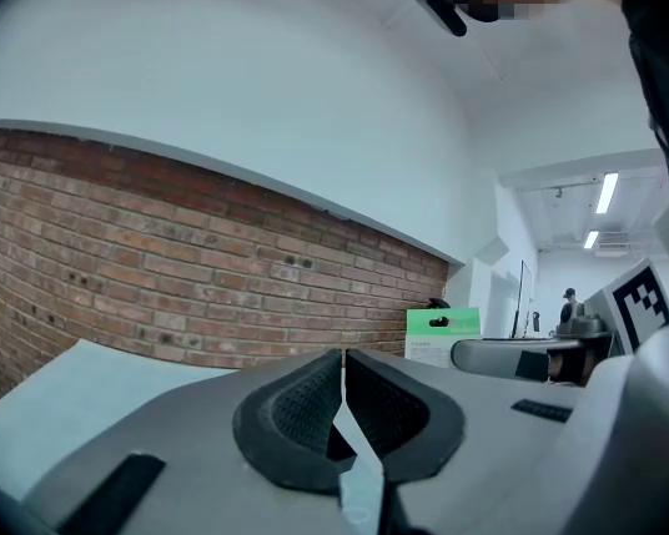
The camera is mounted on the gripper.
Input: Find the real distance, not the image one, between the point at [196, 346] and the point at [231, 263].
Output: ~0.306 meters
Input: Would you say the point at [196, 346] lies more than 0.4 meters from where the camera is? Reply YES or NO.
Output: YES
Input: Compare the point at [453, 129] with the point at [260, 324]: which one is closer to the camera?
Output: the point at [260, 324]
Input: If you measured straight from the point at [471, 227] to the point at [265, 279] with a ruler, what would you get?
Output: ~1.305 meters
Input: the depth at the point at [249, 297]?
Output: ~0.621 meters
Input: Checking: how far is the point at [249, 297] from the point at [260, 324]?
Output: ~0.108 meters
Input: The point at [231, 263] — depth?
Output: ~0.589 meters
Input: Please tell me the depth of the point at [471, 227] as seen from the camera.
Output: ~1.102 meters
